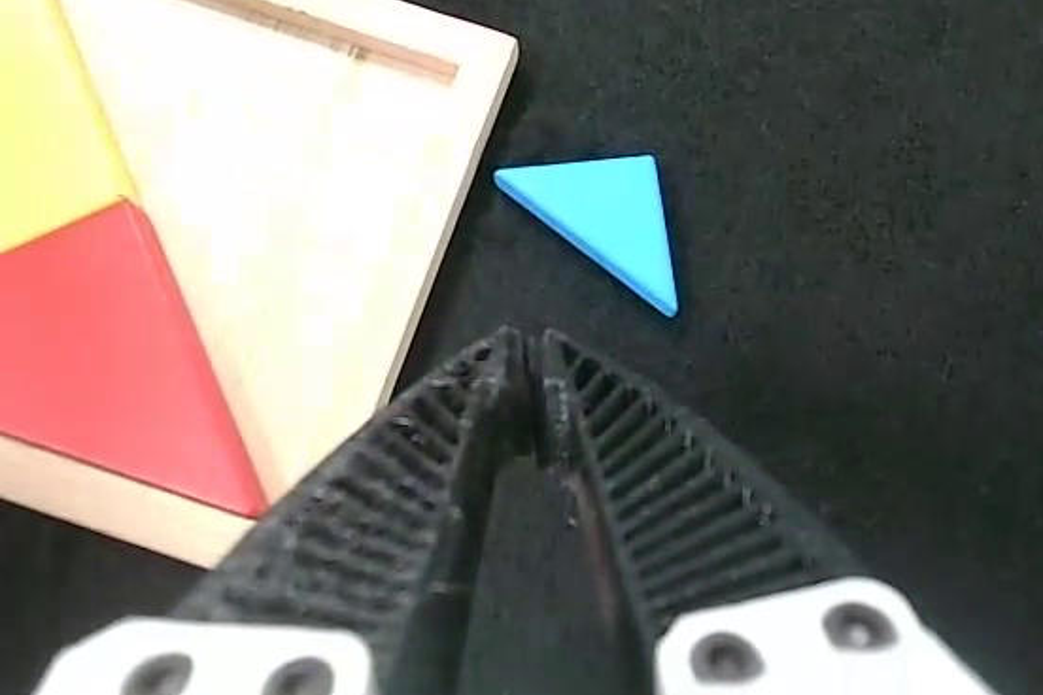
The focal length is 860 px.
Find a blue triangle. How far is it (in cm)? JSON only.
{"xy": [601, 223], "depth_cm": 17.8}
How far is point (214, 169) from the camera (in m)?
0.179
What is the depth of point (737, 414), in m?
0.175
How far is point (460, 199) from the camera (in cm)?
17.9
